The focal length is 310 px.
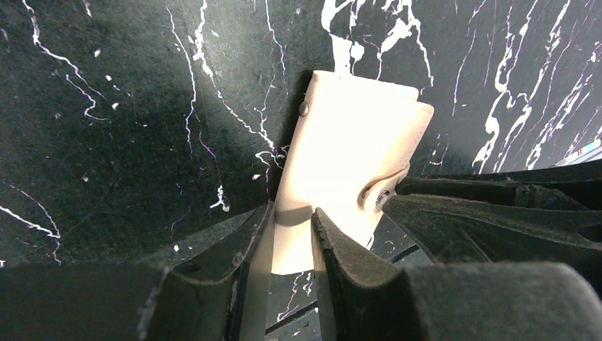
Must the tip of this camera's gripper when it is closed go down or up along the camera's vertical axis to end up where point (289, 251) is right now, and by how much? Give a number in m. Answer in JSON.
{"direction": "down", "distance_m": 0.023}

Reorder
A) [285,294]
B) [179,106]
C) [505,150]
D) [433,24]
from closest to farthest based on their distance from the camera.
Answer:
[179,106] < [433,24] < [285,294] < [505,150]

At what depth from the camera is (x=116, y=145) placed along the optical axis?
10.7 centimetres

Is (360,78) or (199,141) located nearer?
(199,141)

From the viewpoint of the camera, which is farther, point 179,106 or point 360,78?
point 360,78

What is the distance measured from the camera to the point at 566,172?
0.415 feet

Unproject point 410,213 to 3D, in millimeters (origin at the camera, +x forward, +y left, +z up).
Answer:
(147, -55, -19)

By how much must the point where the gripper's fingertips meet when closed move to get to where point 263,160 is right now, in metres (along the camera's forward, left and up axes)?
(-0.006, 0.012, 0.024)

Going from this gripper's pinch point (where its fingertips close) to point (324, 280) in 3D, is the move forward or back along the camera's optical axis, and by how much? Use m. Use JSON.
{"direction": "back", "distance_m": 0.057}

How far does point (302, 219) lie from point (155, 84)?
0.09 metres

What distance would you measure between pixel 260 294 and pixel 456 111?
17.5cm

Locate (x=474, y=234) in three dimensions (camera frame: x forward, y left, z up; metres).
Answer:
(0.131, -0.077, -0.026)

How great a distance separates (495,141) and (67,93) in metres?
0.29

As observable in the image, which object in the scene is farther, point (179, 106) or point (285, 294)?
point (285, 294)

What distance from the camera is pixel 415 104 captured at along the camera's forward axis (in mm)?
152

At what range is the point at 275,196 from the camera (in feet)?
0.52

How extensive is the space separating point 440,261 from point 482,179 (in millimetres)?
43

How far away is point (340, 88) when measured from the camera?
0.13 metres

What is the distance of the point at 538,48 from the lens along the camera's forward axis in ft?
0.70

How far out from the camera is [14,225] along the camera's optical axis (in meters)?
0.10

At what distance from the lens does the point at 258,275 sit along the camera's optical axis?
0.10 metres

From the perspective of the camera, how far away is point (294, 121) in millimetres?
140

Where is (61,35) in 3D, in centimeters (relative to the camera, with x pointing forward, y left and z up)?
(8.5, 6.6, 3.9)

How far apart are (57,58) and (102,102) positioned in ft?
0.05

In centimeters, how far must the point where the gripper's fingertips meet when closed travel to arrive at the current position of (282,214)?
0.4

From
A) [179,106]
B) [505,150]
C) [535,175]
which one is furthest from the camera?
[505,150]

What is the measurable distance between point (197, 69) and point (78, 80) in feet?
0.12
